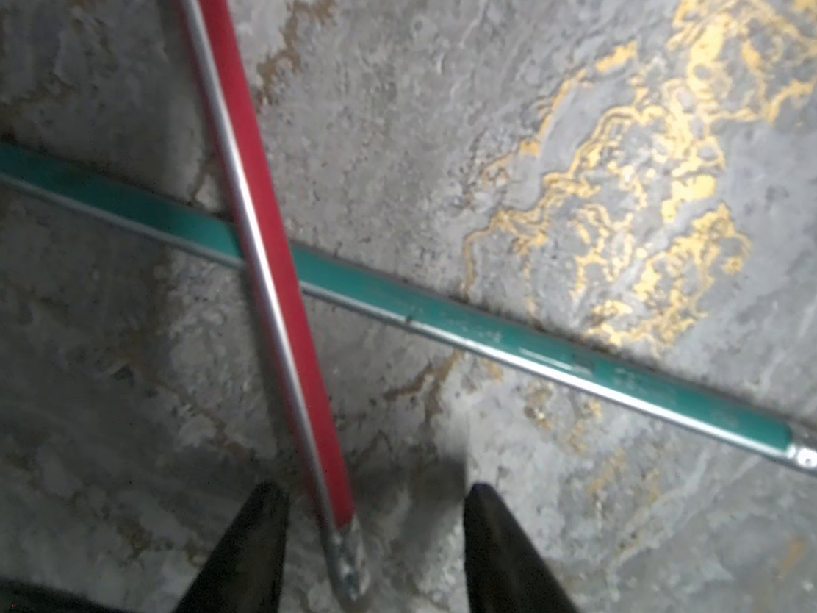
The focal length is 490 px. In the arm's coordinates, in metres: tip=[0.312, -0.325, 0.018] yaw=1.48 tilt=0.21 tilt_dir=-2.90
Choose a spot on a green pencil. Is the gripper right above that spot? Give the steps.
Green pencil: at (158, 217)
Spot straight below the gripper: (383, 486)
Gap right in the image ≈ -0.039 m
Gap up in the image ≈ 0.055 m
Image right, in the arm's axes = (cos(yaw), sin(yaw)) = (cos(1.48), sin(1.48)) = (0.091, 0.996)
Image up, in the arm's axes = (-sin(yaw), cos(yaw)) = (-0.996, 0.091)
Move = gap right · image right + gap up · image up = -0.039 · (0.091, 0.996) + 0.055 · (-0.996, 0.091) = (-0.058, -0.034) m
New position = tip + move = (0.312, -0.325) + (-0.058, -0.034) = (0.254, -0.359) m
Length of the move = √((-0.058)² + (-0.034)²) = 0.067 m
Lined up (within 0.02 m)? 0.067 ≥ 0.02, so no
